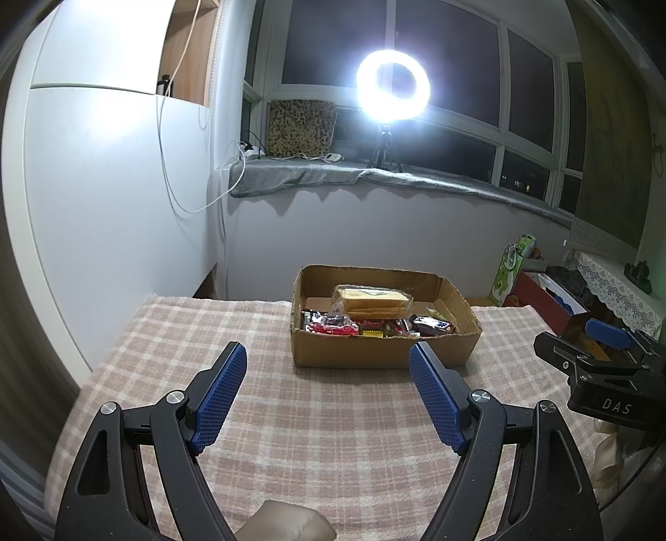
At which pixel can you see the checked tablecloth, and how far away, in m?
(291, 416), 0.245 m

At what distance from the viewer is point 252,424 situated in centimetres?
22.9

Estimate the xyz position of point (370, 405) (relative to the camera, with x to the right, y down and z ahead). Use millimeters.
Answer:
(48, 147, 264)

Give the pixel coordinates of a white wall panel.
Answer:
[104, 207]

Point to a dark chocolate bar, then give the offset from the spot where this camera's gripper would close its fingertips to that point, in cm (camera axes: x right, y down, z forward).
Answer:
[433,325], offset (15.3, 3.5, 21.6)

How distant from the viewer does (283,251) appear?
82.0 cm

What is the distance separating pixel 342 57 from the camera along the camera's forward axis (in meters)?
1.065

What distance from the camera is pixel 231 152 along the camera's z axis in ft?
2.677

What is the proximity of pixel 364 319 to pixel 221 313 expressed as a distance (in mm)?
225

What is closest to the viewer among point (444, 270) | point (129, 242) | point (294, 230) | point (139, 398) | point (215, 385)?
point (215, 385)

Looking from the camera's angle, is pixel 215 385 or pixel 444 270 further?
pixel 444 270

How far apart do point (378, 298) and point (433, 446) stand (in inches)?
8.25

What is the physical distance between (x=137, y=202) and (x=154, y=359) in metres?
0.278

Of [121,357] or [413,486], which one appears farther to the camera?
[121,357]

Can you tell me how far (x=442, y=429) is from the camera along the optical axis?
0.235ft

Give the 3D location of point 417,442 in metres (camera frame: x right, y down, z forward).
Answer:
(0.094, 0.174, 0.217)

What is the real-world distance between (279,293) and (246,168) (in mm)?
438

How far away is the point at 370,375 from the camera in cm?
30.5

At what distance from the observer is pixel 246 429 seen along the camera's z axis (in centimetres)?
22.2

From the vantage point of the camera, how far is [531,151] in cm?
129.0

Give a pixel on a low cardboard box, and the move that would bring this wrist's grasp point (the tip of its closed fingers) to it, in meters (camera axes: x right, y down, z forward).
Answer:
(374, 354), offset (0.056, 0.057, 0.162)
